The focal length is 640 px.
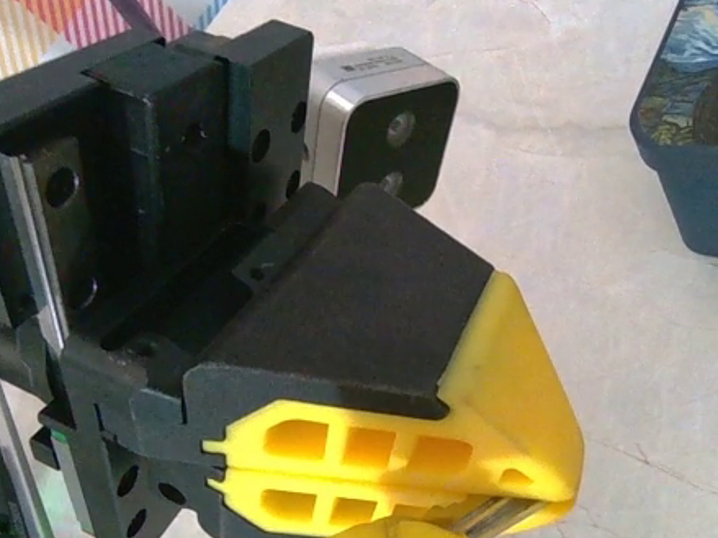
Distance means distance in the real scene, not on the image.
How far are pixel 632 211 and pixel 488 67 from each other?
0.444 feet

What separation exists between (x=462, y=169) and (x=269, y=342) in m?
0.261

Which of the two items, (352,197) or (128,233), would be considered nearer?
(128,233)

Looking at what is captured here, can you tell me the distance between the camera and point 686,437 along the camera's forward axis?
0.713 ft

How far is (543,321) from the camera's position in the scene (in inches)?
10.70

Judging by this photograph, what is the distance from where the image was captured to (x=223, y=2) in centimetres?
66.9

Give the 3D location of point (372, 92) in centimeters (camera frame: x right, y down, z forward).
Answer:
(0.3, -4.3, 15.9)

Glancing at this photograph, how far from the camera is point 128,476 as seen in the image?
122mm

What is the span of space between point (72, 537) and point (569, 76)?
15.30 inches

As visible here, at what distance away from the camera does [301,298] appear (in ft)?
0.341

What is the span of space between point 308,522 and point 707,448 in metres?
0.163

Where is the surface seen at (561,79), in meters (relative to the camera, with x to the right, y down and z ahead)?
(0.103, -0.096, 0.330)

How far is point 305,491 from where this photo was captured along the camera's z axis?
108 mm

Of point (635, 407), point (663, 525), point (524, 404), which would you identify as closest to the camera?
point (524, 404)

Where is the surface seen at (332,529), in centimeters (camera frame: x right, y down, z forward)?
(-0.5, 4.8, 11.5)

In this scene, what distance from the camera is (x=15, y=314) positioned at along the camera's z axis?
0.329ft

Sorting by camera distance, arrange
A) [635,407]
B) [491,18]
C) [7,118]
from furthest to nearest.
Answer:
[491,18]
[635,407]
[7,118]

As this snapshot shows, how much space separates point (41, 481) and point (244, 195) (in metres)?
0.394

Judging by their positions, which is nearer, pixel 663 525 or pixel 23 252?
pixel 23 252

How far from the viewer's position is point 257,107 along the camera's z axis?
0.382 ft

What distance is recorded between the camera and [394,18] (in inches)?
17.33

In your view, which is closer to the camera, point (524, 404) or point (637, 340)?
point (524, 404)

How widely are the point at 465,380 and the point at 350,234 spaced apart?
0.037m
